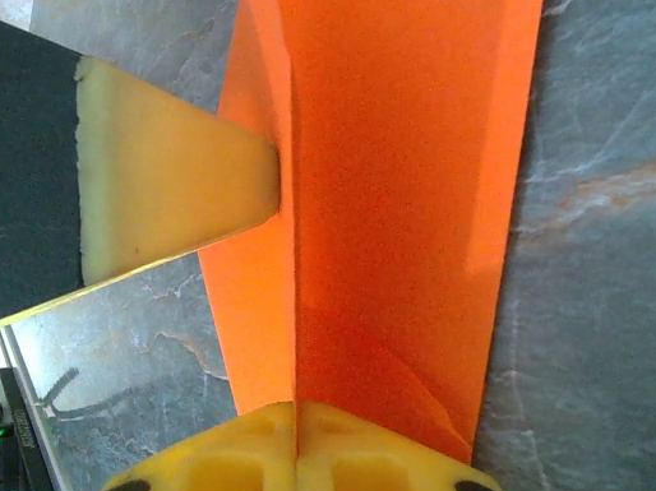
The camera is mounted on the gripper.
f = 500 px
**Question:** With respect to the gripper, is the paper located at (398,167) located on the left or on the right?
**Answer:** right

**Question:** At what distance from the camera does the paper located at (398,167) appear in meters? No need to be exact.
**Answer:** 0.09

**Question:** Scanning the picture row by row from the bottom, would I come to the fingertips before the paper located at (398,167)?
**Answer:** yes

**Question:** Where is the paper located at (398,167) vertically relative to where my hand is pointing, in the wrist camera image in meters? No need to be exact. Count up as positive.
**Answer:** 0.04

